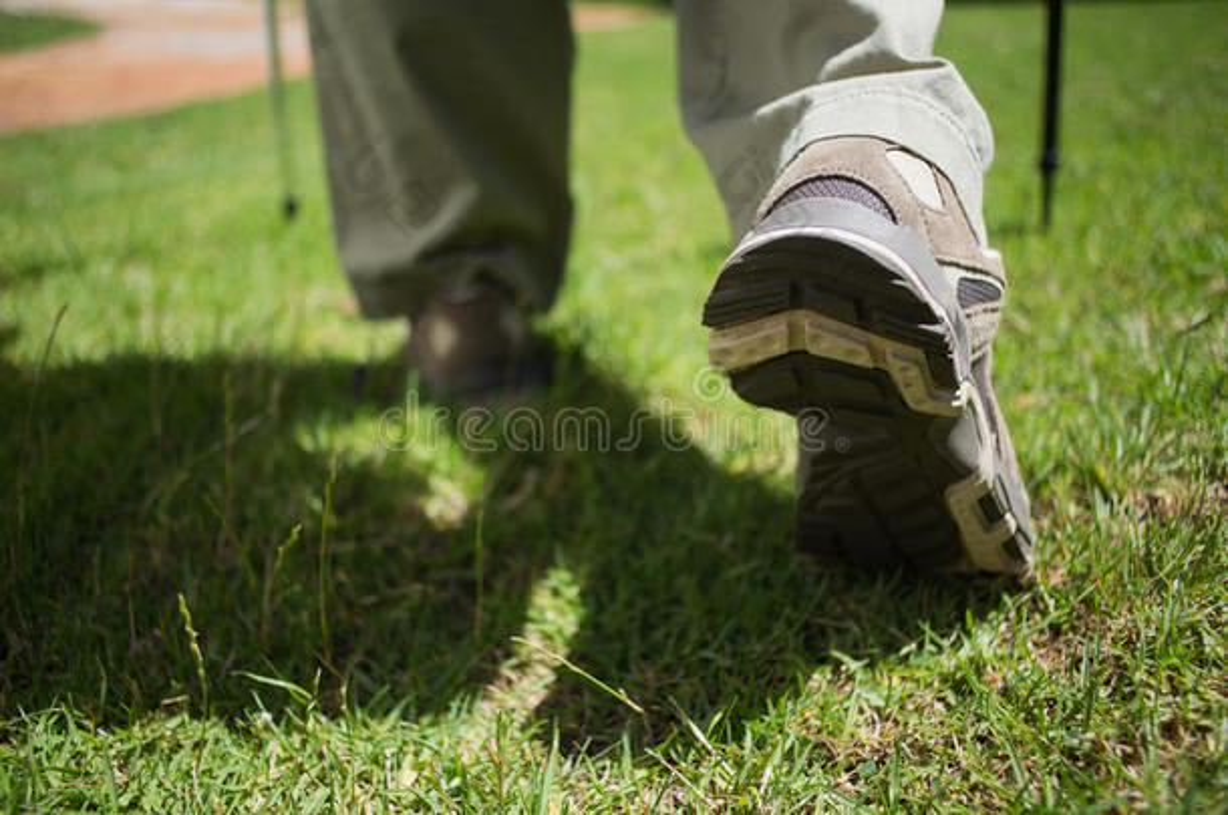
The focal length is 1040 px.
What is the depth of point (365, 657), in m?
0.592
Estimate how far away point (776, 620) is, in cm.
58.7
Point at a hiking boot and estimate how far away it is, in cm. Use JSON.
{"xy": [876, 359], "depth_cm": 47.3}
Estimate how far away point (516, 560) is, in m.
0.669
